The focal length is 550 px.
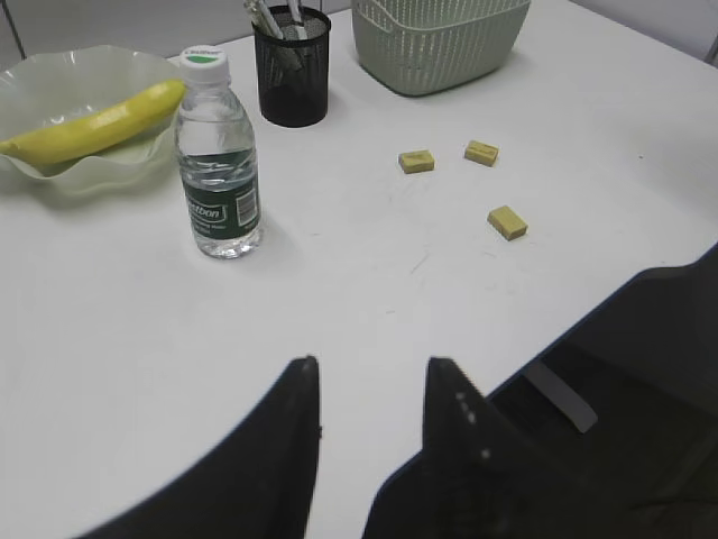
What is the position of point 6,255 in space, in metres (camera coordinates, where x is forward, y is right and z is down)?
(0.464, -0.294, 0.006)

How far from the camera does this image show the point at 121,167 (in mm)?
512

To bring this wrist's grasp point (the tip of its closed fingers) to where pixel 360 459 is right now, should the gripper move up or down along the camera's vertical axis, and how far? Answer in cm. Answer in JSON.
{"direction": "down", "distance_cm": 10.6}

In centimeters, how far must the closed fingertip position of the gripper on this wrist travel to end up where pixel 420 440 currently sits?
27.4

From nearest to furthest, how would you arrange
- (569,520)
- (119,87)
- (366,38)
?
(569,520), (119,87), (366,38)

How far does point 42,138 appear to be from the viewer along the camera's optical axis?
0.51 m

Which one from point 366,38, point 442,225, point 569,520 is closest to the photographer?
point 569,520

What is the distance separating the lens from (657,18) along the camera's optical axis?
852 millimetres

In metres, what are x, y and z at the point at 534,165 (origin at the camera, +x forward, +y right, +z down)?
(0.596, 0.189, -0.089)

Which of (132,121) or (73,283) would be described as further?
(132,121)

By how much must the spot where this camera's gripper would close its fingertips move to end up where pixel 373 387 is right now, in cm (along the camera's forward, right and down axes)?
(27.8, 0.8, 6.9)

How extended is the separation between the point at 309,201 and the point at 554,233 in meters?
0.24

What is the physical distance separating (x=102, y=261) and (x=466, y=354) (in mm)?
308

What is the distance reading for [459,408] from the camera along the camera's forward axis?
94 millimetres

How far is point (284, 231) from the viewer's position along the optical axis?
0.50 meters

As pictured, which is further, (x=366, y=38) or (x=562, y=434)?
(x=562, y=434)

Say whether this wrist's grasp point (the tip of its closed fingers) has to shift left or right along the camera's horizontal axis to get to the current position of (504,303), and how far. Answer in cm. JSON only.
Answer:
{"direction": "right", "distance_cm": 11.9}

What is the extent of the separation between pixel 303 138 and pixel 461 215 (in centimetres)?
19.6

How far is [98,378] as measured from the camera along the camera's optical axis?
1.280 ft

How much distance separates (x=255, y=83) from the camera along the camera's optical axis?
0.68 meters

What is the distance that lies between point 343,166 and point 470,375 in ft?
0.86

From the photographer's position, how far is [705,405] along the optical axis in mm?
1179

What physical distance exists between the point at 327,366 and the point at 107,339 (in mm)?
165

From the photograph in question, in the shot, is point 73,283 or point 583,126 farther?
point 583,126

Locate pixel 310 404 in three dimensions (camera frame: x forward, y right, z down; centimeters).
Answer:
(10.2, -0.9, 2.9)

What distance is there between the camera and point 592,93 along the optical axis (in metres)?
0.71

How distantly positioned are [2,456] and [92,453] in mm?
54
